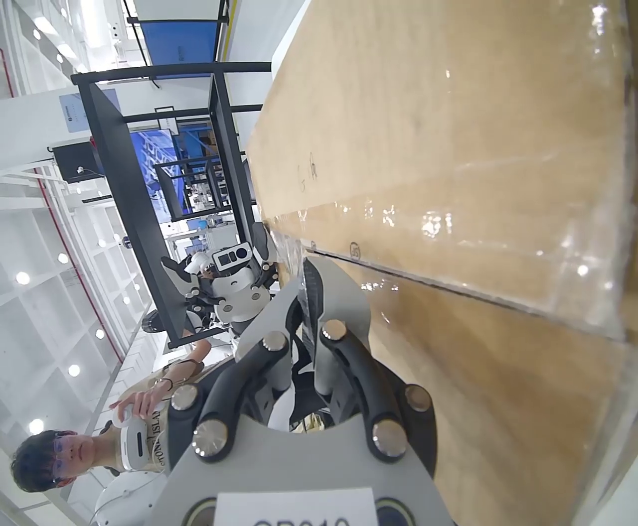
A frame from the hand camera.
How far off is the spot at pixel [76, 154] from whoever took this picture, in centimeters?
289.6 centimeters.
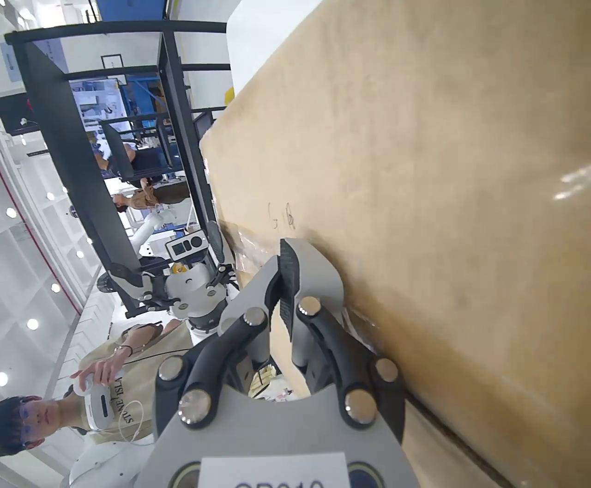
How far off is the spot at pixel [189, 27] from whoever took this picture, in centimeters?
55.2 centimeters.
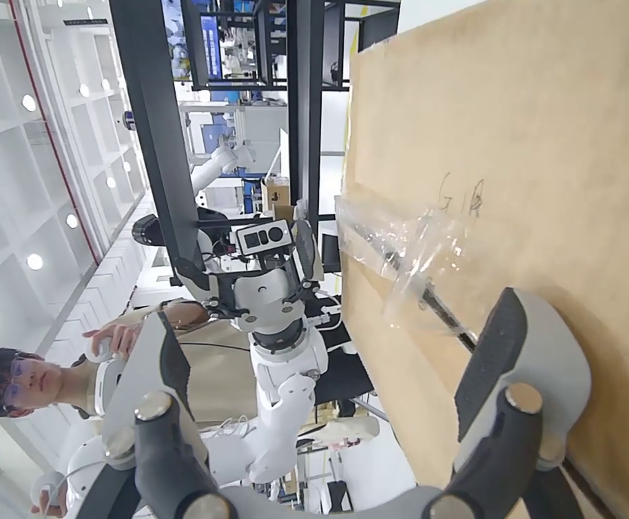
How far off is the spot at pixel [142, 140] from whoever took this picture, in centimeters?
67.3 centimeters.
